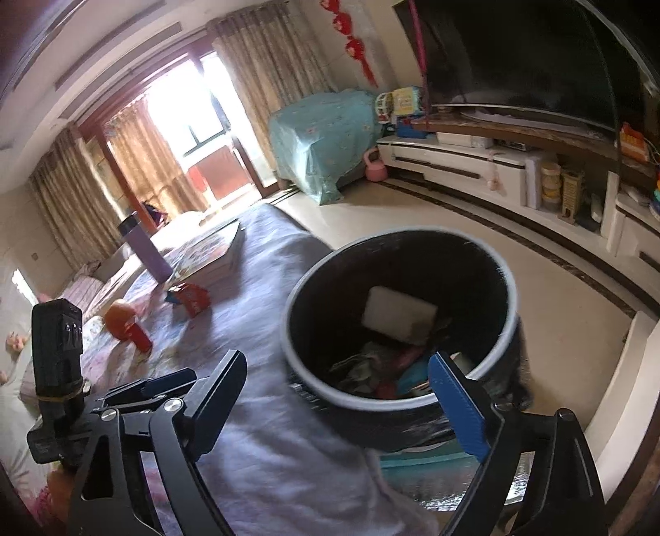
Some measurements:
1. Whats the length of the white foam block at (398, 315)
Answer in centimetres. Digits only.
8.1
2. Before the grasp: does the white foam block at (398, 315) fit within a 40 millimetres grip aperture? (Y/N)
N
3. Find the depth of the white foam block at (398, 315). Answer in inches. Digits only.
10.8
